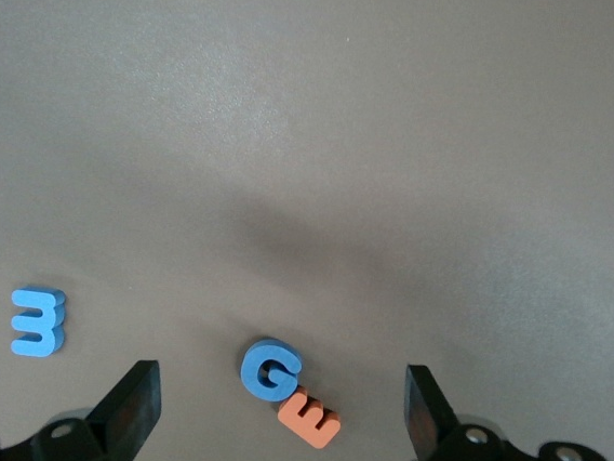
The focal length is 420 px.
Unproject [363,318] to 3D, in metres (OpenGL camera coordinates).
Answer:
(0.031, -0.048, -0.227)

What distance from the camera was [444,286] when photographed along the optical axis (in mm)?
223

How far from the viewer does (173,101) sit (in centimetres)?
21.2

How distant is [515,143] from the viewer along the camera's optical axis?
21.1cm

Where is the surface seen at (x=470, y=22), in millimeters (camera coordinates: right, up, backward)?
(81, 102, -203)

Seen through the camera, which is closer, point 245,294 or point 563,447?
point 563,447

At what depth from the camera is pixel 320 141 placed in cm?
21.3

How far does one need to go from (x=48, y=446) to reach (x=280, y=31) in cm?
19.0

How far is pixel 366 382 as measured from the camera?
23.2cm

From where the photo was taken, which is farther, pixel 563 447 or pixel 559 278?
pixel 559 278

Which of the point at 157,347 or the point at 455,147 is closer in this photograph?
the point at 455,147

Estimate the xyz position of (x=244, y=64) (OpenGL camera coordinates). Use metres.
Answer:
(-0.031, 0.083, -0.209)

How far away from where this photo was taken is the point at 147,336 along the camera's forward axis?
0.759 ft

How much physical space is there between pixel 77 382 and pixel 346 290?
0.528 feet

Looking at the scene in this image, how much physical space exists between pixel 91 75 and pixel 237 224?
0.106 metres

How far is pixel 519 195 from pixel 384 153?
7.3cm

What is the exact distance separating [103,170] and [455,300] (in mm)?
199

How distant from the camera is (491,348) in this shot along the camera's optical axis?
8.93 inches

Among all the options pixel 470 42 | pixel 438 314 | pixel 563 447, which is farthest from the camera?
pixel 438 314

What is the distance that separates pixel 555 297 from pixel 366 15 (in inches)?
6.91

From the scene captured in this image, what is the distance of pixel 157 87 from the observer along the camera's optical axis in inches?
8.33

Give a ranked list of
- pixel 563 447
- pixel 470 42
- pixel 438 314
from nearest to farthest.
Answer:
pixel 563 447 → pixel 470 42 → pixel 438 314

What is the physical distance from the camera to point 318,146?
0.214 m
